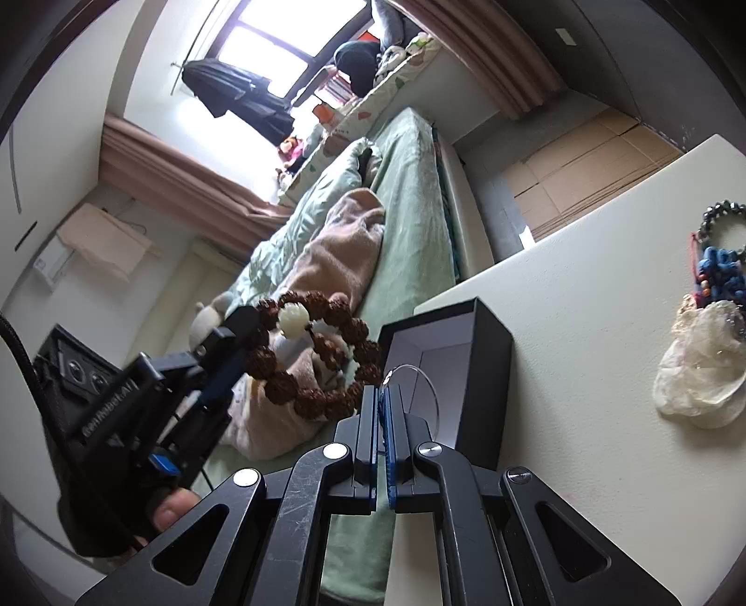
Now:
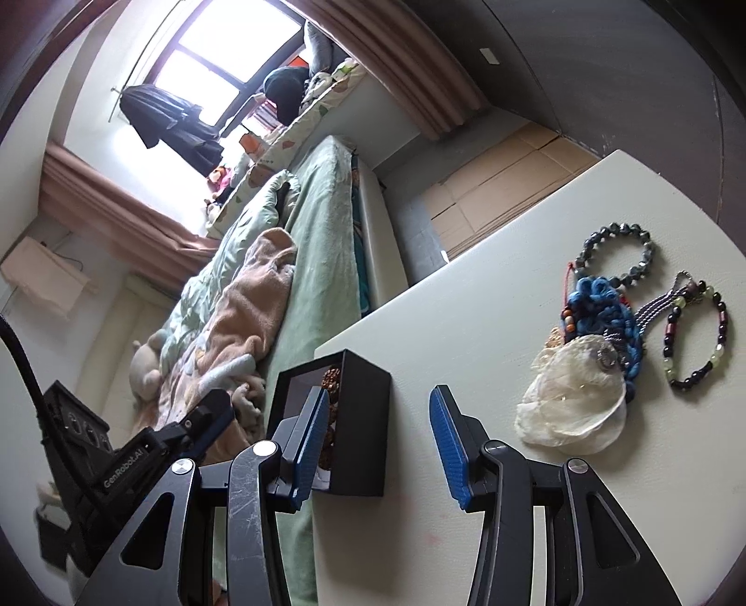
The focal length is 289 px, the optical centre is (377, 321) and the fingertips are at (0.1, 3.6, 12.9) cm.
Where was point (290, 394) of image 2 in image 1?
[391, 352]
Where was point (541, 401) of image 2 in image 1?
[682, 367]
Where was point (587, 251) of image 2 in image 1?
[707, 224]
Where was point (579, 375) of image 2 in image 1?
[717, 339]
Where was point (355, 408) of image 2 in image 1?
[483, 366]
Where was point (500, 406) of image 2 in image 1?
[636, 372]
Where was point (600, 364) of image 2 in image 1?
[733, 330]
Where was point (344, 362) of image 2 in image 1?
[476, 310]
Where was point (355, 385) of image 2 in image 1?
[484, 338]
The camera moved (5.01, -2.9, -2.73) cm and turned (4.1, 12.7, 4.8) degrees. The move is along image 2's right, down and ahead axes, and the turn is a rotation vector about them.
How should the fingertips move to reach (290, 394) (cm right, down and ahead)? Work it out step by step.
In image 1: (391, 352)
Lens distortion: too large to triangulate
Estimated depth ≈ 28.6 cm
Right of the camera ≈ -9.1 cm
Down from the camera ≈ 7.7 cm
Offset = (right, down, depth) - fingertips = (-9.1, 7.7, 28.6) - (0.1, 3.6, 12.9) = (-9.2, 4.1, 15.7) cm
Would the fingertips close on that exact spot? no
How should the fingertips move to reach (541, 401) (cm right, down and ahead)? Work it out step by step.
In image 1: (682, 367)
Lens distortion: too large to triangulate
Estimated depth ≈ 14.9 cm
Right of the camera ≈ 9.9 cm
Down from the camera ≈ 4.9 cm
Offset = (right, down, depth) - fingertips = (9.9, 4.9, 14.9) - (0.1, 3.6, 12.9) = (9.8, 1.3, 2.0) cm
Would the fingertips close on that exact spot? no
